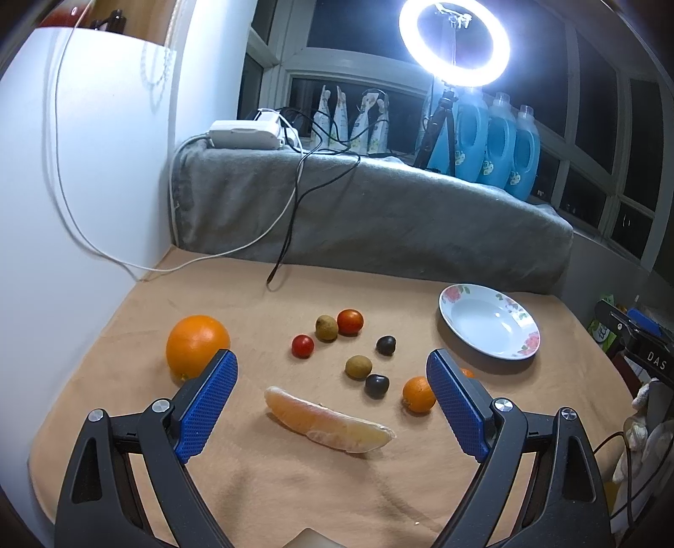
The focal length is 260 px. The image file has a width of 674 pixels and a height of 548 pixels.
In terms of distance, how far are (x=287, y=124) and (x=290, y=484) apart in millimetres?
485

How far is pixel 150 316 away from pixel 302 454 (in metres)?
0.259

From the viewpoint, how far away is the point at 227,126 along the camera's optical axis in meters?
0.346

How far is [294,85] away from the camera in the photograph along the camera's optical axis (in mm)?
894

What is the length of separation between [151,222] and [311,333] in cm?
31.8

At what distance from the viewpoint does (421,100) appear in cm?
90.0

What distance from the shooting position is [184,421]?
0.062 m

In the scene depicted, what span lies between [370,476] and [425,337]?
20.6cm

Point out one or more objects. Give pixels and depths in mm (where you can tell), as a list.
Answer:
- small mandarin [418,394]: 218 mm
- white wall [84,202]
- peeled pomelo wedge [329,426]: 185 mm
- grey blanket-covered ledge [371,215]: 403 mm
- empty floral plate [490,321]: 360 mm

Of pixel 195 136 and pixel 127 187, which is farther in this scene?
pixel 195 136

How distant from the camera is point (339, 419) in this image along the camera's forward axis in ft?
0.598

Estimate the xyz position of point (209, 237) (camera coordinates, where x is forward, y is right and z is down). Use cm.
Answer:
(42.3, -21.8, -7.5)

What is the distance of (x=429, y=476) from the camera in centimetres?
16.5

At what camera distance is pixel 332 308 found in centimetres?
35.9

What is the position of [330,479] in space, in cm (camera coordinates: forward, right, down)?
(16.2, -0.2, 15.9)

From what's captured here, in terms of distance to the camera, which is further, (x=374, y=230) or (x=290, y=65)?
(x=290, y=65)

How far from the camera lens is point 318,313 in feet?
1.139

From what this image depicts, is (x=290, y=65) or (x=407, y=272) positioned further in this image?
(x=290, y=65)
